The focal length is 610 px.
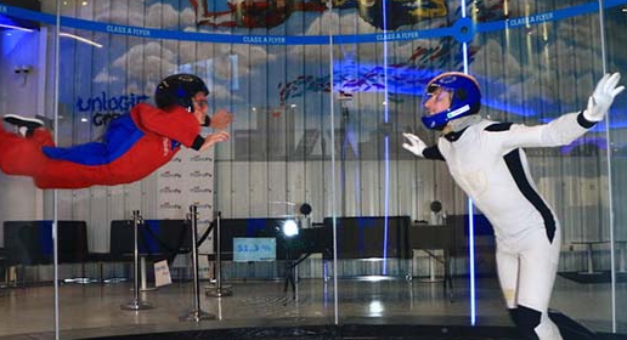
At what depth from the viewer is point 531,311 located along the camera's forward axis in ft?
9.06

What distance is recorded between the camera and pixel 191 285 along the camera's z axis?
7408mm

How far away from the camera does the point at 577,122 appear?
8.31 feet

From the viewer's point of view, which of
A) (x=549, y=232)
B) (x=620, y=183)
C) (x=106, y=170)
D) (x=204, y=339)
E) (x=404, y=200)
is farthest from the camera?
(x=404, y=200)

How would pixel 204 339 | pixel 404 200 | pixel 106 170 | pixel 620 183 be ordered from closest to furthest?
pixel 106 170, pixel 204 339, pixel 620 183, pixel 404 200

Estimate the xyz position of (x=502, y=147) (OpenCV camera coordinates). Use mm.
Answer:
(890, -106, 2834)

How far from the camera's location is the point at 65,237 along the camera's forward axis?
743 centimetres

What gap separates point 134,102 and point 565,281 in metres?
5.38

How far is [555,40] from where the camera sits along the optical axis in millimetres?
5890

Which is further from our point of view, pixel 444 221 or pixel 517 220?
pixel 444 221

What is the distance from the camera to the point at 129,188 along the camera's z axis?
853cm

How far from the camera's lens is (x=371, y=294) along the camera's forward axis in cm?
688

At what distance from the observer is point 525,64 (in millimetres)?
5694

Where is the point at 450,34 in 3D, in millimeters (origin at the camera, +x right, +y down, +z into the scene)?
(1223, -1211, 5425)

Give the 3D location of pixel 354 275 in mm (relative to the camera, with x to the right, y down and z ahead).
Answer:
(490, 1261, 7286)

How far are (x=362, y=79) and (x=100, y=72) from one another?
10.5 feet

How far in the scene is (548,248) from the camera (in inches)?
110

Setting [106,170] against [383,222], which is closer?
[106,170]

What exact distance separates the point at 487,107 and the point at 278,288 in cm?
330

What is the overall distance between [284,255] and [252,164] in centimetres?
197

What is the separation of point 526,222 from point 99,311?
5.23m

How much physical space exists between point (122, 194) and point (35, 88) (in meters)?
3.11

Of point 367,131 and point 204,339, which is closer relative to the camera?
point 204,339
